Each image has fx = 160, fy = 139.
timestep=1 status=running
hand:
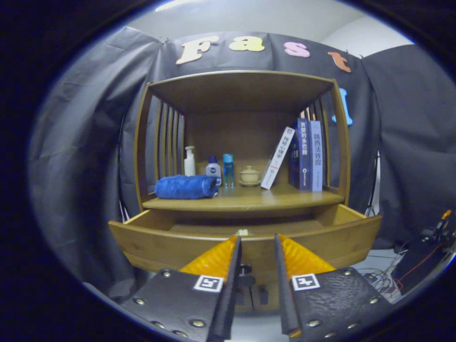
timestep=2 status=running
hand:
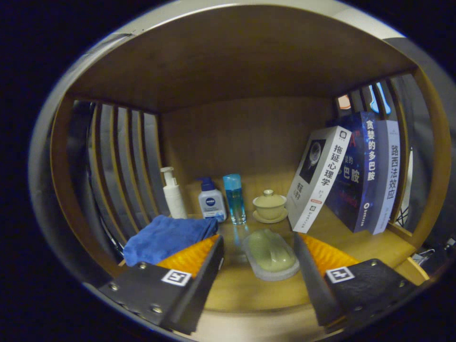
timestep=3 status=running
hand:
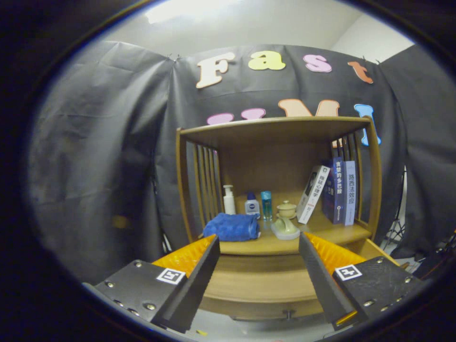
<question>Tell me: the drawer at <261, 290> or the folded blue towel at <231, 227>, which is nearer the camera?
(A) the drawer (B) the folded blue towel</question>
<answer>(A)</answer>
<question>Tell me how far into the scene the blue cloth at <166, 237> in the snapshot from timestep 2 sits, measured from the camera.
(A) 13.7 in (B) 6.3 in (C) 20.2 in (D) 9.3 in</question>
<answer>(D)</answer>
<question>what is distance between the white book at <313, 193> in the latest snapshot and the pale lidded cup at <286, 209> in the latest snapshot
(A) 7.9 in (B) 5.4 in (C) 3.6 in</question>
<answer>(B)</answer>
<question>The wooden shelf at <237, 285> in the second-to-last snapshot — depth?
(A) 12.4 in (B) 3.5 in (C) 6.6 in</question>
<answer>(C)</answer>
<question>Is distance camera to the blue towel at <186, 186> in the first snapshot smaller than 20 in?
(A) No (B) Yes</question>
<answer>(B)</answer>
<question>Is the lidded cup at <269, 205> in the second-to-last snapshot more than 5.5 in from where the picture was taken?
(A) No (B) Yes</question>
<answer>(B)</answer>
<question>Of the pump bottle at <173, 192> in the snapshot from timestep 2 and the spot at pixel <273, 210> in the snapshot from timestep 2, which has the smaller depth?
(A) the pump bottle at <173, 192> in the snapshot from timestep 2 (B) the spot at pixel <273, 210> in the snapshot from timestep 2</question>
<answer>(B)</answer>
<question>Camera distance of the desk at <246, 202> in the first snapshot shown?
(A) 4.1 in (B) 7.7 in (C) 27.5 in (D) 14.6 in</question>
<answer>(D)</answer>
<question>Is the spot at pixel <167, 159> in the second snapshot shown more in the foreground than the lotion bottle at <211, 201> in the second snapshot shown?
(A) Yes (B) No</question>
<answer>(B)</answer>
